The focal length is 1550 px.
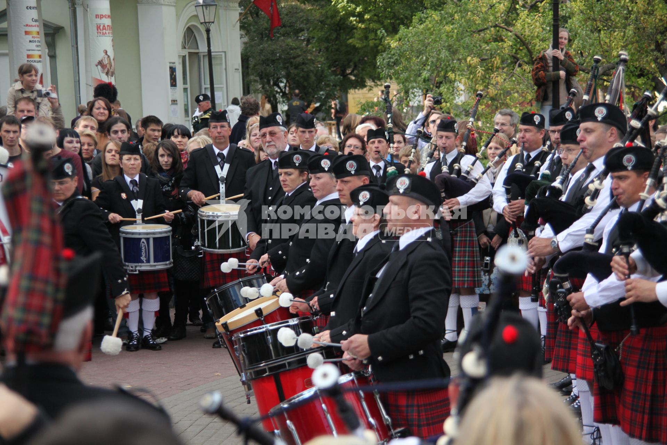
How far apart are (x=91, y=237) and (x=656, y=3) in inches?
331

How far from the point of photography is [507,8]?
835 inches

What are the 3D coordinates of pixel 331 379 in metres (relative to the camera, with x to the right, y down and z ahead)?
(-0.01, 0.40, 3.92)

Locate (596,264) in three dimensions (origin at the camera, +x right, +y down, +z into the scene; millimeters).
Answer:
(1309, 208, 7719)

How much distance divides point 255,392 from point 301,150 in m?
3.64

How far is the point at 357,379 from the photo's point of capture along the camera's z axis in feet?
25.3

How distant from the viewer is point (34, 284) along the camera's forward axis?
3.34m

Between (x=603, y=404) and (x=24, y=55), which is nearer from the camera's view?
(x=603, y=404)

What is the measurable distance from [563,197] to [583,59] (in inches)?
373

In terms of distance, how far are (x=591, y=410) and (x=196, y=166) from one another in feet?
23.6

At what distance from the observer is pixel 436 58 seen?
821 inches

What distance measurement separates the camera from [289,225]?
1235 cm

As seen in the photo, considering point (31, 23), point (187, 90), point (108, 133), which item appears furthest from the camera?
point (187, 90)

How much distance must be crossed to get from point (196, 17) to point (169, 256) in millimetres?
26927

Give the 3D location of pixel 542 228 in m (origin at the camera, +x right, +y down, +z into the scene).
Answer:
(1.45, 0.04, 10.77)

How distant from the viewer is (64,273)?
3537 mm

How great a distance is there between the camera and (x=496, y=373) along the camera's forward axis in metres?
3.28

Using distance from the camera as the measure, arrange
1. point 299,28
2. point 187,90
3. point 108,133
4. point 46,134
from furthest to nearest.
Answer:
point 299,28 > point 187,90 > point 108,133 > point 46,134

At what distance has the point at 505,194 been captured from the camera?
12930 millimetres

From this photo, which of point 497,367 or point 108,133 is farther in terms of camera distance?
point 108,133

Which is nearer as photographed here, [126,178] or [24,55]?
[126,178]

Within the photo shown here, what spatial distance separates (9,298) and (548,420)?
120cm

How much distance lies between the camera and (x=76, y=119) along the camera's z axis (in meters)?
17.7
